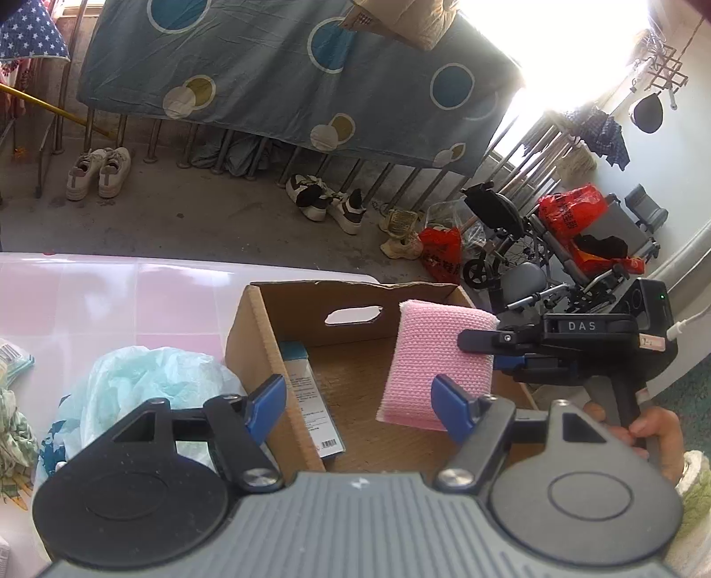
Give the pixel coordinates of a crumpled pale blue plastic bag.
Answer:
(142, 383)

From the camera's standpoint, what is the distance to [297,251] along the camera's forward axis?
1228 mm

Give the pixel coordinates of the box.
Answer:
(253, 338)

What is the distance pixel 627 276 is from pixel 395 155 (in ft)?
4.228

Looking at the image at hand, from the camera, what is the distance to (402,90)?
1.159m

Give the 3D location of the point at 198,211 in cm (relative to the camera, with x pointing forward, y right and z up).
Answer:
(108.2, -58.3, 32.2)

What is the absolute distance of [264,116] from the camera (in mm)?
1102

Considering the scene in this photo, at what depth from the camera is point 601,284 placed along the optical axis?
1.262 metres

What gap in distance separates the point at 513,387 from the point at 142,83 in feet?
4.467

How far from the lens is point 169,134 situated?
3.619 feet

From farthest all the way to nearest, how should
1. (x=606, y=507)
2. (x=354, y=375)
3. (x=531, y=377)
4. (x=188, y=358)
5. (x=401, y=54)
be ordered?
(x=401, y=54) → (x=354, y=375) → (x=531, y=377) → (x=188, y=358) → (x=606, y=507)

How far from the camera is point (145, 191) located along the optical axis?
99.9 cm

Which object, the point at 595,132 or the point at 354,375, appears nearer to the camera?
the point at 354,375

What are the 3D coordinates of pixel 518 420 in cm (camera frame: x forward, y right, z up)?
(8.3, 4.6, -3.5)

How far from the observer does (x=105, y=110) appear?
0.802m

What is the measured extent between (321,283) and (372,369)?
0.165m

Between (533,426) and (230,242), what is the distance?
3.731 feet

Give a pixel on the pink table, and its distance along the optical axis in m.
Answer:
(111, 294), 0.304 m

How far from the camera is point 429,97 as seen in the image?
1214 millimetres

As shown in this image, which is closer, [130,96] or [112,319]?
[112,319]
